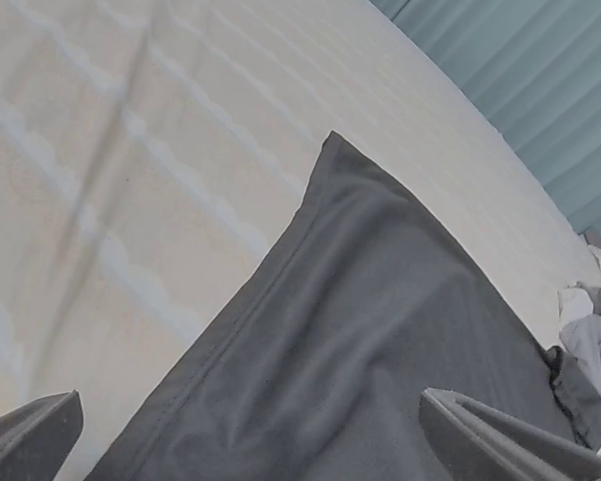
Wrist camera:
Question: Give me the range from the camera to the surface at (240, 457).
(A) 2.3 cm
(B) 4.4 cm
(C) 15.8 cm
(D) 8.3 cm
Answer: (C)

Question: Which has the larger distance to the camera, the surface at (575, 300) or the surface at (45, 441)?
(A) the surface at (575, 300)
(B) the surface at (45, 441)
Answer: (A)

Question: Is the surface at (262, 46) nearer the camera than the surface at (305, 209) is?
(A) Yes
(B) No
Answer: (B)

